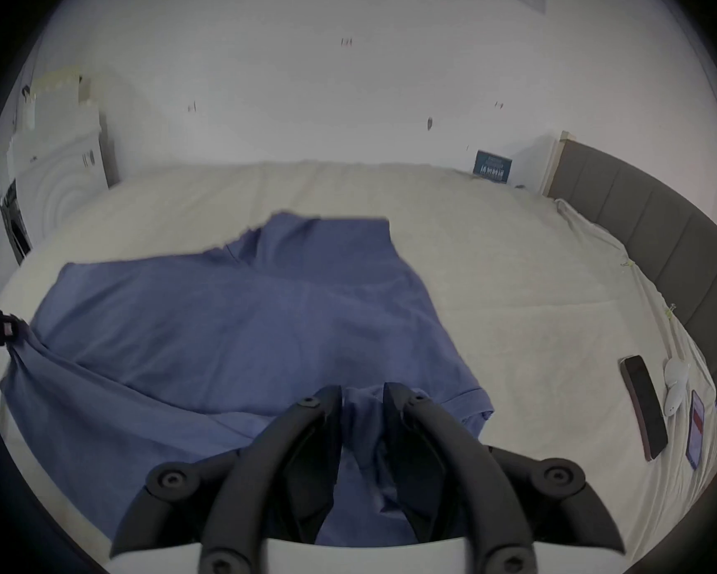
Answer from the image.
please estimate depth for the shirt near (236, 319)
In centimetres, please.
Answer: In this image, the depth of the shirt near (236, 319) is roughly 19.4 centimetres.
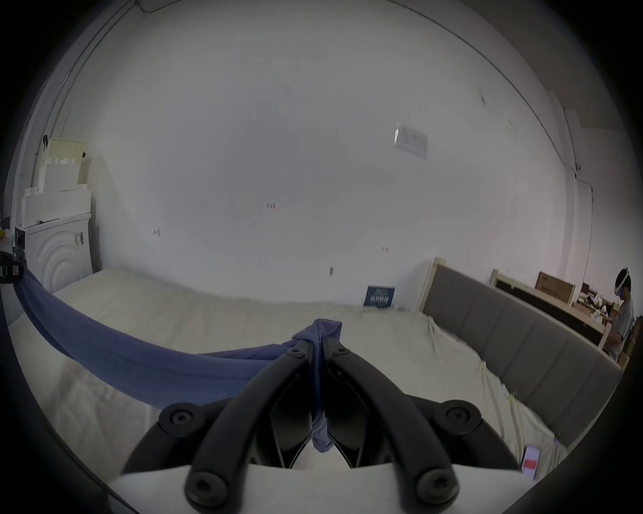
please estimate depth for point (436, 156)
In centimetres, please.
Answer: In this image, the depth of point (436, 156) is roughly 90.9 centimetres.
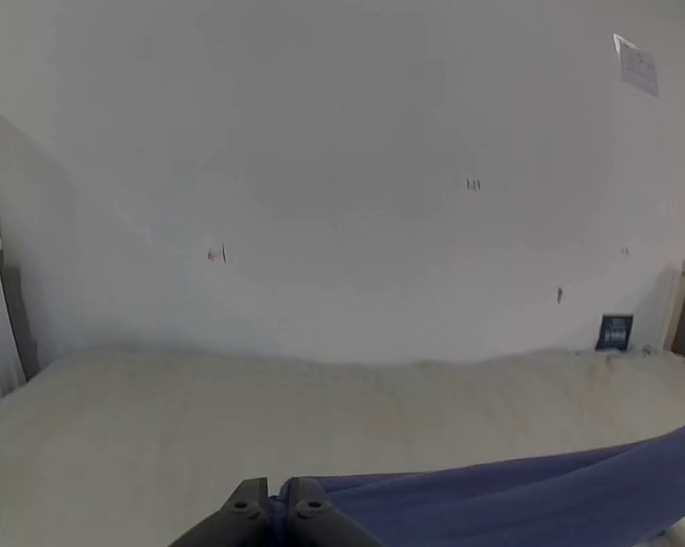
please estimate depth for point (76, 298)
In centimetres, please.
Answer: In this image, the depth of point (76, 298) is roughly 86.9 centimetres.
